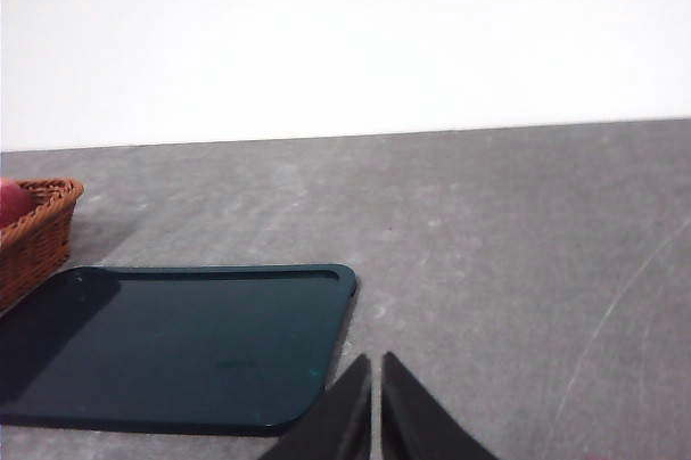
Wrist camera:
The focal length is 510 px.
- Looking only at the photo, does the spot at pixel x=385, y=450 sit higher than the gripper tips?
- No
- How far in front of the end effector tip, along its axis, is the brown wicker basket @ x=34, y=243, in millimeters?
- Roughly 297 millimeters
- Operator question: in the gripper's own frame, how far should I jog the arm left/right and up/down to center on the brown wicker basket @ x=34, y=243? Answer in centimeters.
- Left 28.1 centimeters / down 7.9 centimeters
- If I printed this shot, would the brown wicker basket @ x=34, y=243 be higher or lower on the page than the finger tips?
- Higher
